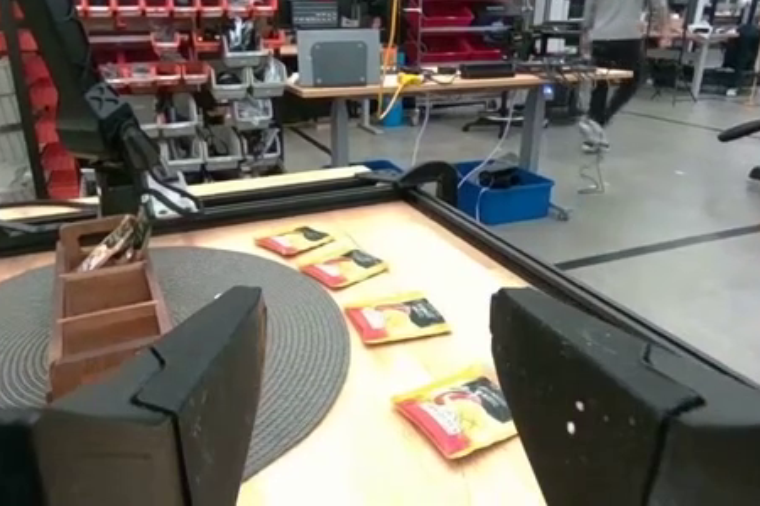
Determine how far the end effector tips are from the packet at pixel x=455, y=410. I need it in centimeters. A rough figure will do. Answer in a sentence.
I estimate 28 centimeters.
